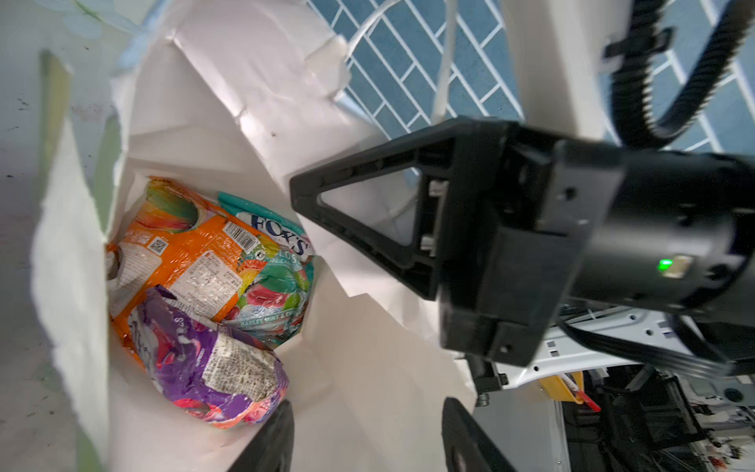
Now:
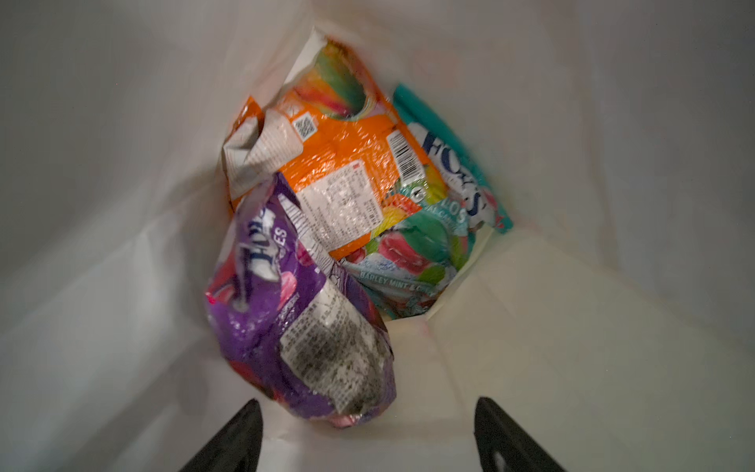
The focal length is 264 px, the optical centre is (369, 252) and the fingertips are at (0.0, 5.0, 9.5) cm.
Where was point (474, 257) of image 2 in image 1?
[314, 279]
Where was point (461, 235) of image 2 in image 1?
[298, 270]
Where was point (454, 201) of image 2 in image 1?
[286, 251]
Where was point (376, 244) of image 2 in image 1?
[245, 299]
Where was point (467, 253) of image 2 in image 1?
[310, 278]
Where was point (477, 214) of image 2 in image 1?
[304, 253]
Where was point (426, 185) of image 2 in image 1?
[263, 247]
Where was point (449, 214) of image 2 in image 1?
[287, 259]
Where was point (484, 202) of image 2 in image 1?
[305, 244]
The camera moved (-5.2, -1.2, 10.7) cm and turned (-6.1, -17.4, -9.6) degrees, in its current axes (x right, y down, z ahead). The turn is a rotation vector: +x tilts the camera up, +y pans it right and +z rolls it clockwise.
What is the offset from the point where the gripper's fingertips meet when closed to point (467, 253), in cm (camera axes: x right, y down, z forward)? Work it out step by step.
Match in image 1: (310, 278)
Lens distortion: small
Corrected for the turn = (310, 278) rotated by (6.1, 17.4, 9.6) degrees = (390, 246)
Parallax in x = 390 − 467 = -77 px
Pixels from centre = 390 − 369 = 21 px
Depth = (focal length × move right − pixels from centre × move ahead) / parallax = (264 × (-5.2) − 21 × 10.7) / (-77) = (-1372.8 − 224.7) / (-77) = -1597.5 / (-77) = 20.7 cm
Right of the camera = (x − centre x) × depth / focal length = (467 − 369) × 20.7 / 264 = 7.7 cm
Down from the camera = (y − centre y) × depth / focal length = (253 − 252) × 20.7 / 264 = 0.1 cm
From the fingertips = (right, down, depth) − fingertips = (7.7, 0.1, 20.7) − (0.0, 5.0, 9.5) = (7.7, -4.9, 11.2) cm
Would the fingertips close on that exact spot? no
